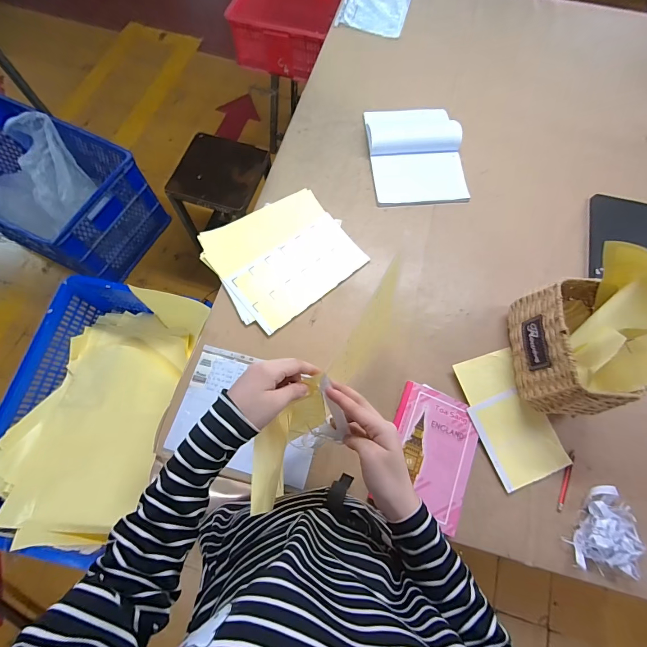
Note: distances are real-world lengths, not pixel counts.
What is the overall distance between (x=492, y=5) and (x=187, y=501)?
161.5cm

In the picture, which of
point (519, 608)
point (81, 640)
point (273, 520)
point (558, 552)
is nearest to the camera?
point (81, 640)

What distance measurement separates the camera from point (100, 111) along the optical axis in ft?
5.927

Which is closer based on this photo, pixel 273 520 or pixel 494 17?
pixel 273 520

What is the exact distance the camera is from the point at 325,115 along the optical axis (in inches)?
38.50

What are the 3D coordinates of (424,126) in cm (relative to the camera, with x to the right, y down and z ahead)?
(28.5, -55.4, 95.3)

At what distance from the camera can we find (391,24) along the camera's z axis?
1.092 metres

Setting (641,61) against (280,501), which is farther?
(641,61)

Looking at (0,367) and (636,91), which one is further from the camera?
(0,367)

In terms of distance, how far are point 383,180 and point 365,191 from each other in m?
0.057

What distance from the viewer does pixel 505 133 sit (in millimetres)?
953

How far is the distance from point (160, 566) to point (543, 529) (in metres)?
0.682

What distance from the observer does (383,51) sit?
1.063 meters

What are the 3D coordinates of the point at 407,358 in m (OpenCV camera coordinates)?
(0.185, 0.076, 0.744)

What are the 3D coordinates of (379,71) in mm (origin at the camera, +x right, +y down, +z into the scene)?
(171, -767, 1028)

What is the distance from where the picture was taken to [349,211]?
0.892m

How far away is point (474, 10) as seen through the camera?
1.129 m

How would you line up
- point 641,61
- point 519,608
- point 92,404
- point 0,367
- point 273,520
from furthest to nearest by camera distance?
point 0,367 > point 519,608 > point 641,61 > point 92,404 > point 273,520

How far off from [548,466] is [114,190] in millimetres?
1600

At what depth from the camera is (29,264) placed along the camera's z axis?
4.914ft

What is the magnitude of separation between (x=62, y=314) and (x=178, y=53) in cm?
174.1

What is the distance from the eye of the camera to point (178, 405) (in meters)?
0.706

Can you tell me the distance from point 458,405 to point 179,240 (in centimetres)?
135.4
